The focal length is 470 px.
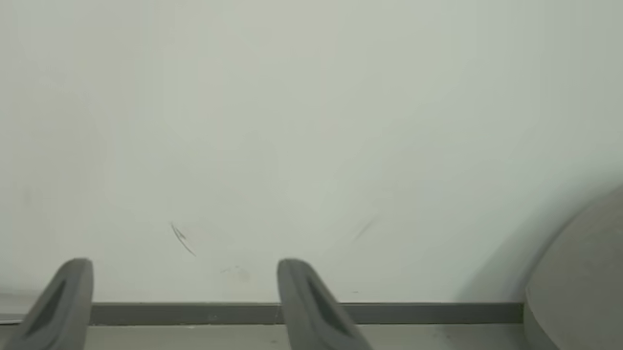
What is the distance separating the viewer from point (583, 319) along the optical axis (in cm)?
65.5

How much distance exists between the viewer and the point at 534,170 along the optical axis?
71.0 cm

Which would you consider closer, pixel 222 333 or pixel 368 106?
pixel 368 106

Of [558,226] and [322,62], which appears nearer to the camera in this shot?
[322,62]

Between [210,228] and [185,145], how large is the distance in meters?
0.131

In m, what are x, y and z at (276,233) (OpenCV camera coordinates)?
(-0.049, 0.084, 0.669)

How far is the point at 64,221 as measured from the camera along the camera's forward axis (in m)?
0.575

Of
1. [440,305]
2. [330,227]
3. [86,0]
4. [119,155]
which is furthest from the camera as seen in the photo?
[440,305]

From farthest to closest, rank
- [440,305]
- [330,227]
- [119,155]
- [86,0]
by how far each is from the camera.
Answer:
1. [440,305]
2. [330,227]
3. [119,155]
4. [86,0]

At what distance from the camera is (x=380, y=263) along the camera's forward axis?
741 mm

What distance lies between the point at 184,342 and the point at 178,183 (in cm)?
27.0

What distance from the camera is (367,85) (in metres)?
0.592

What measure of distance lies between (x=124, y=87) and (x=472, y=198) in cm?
49.3

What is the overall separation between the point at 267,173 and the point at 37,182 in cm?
29.9

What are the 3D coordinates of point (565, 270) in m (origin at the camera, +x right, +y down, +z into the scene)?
(0.339, 0.133, 0.701)

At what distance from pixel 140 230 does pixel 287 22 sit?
32.6 centimetres

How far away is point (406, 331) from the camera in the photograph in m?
0.802

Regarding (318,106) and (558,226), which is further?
(558,226)

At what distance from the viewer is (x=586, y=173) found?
729mm

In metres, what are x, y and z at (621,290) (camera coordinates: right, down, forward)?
(0.362, 0.139, 0.616)

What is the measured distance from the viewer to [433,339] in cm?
80.1

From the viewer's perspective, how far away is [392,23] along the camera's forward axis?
56.4 centimetres

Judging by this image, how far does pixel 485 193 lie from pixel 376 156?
17.8 cm
